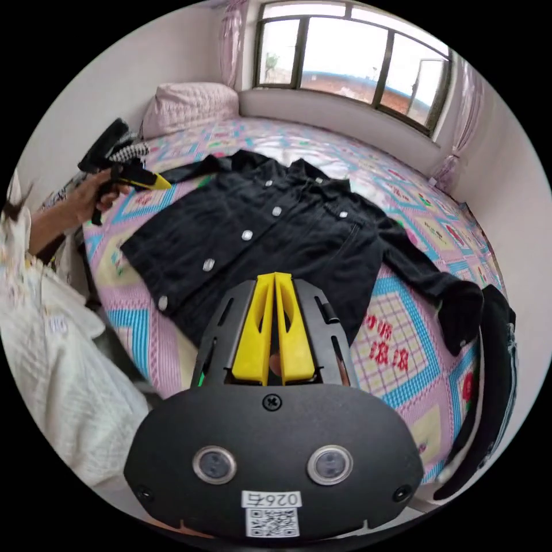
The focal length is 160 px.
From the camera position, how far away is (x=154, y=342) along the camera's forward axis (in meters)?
0.213

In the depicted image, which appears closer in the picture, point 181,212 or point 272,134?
point 181,212

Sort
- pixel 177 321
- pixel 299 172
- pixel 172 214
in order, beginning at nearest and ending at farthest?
pixel 177 321 < pixel 172 214 < pixel 299 172

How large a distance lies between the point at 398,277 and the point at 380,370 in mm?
215

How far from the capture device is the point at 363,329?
24.6 cm

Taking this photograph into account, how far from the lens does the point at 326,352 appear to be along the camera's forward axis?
66 millimetres

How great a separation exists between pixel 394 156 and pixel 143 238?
78.63 inches

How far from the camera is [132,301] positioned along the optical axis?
0.240 m

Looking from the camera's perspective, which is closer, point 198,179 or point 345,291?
point 345,291

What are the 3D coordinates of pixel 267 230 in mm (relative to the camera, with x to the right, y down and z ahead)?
(-18, -100, 313)

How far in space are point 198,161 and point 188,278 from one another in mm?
534

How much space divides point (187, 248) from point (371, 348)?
379mm

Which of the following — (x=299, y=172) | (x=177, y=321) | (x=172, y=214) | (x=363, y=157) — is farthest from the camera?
(x=363, y=157)

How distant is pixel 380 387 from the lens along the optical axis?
0.647 ft

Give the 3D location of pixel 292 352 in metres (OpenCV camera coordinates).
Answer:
(0.007, 0.032, 0.067)

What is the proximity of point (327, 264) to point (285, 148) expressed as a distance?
0.738 meters

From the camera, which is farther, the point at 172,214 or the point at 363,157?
the point at 363,157

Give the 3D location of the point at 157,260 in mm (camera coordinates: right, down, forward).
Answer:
(-234, -40, 265)

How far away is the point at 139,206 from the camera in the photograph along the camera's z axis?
0.366m

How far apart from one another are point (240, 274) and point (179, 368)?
7.15 inches

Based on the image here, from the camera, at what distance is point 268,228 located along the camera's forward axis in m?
0.316

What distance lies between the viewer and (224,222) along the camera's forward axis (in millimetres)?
317

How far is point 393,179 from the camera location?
2.123 feet
